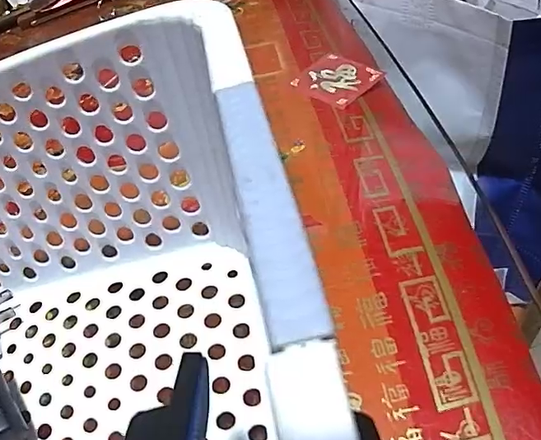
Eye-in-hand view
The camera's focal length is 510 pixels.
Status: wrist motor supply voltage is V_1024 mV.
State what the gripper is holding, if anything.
Nothing that can be clearly seen.
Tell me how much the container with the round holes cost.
I can't tell what it cost from the photo.
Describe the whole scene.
A white plastic basket with round holes sits on a red and orange covering decorated with gold Chinese characters. A small red diamond-shaped piece with a gold character lies near the top, and a white and dark blue bag is at the right. Dark gripper parts show along the bottom edge.
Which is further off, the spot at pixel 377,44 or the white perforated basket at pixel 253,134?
the spot at pixel 377,44
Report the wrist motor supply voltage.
The wrist motor supply voltage is V_1024 mV.
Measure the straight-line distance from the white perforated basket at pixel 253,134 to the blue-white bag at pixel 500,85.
0.401 m
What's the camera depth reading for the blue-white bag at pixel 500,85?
0.427 m
